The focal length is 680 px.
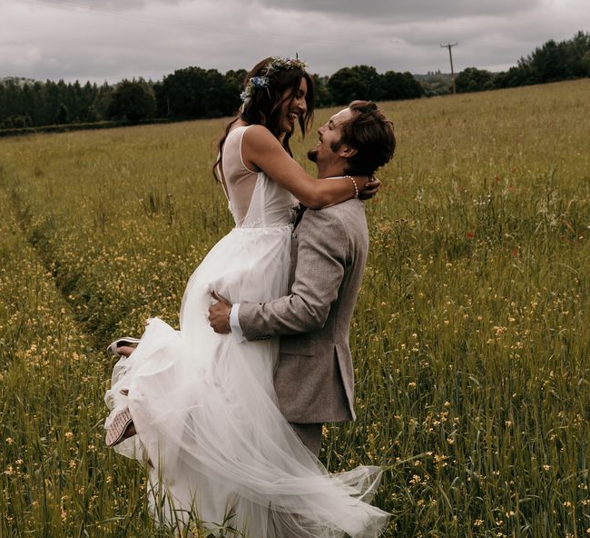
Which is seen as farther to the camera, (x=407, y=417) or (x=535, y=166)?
(x=535, y=166)

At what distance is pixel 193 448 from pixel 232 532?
401mm

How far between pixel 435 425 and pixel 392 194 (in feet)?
21.4

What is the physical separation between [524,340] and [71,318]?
4504mm

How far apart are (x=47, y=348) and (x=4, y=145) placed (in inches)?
1684

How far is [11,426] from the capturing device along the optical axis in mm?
4126

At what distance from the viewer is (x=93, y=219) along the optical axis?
11.2m

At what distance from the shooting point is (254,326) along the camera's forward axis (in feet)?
9.12

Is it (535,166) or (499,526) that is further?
(535,166)

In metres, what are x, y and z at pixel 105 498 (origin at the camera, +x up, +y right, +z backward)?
(-0.95, -0.79, -2.81)

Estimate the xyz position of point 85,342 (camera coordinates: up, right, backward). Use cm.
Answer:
(-68, -196, -636)

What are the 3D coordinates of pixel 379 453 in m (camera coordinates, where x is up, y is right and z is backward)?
(-1.01, 0.46, -3.73)

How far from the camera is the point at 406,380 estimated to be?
14.4ft

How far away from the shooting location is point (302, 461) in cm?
294

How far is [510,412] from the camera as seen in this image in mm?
3524

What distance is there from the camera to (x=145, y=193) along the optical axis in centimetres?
1345

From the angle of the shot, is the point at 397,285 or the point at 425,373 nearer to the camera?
the point at 425,373

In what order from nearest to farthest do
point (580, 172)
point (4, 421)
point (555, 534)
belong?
point (555, 534)
point (4, 421)
point (580, 172)

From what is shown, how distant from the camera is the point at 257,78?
3.01 m

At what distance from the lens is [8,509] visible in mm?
3124

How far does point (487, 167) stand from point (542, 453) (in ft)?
28.2

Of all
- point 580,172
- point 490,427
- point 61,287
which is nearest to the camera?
point 490,427

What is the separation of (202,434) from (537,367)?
2275 mm
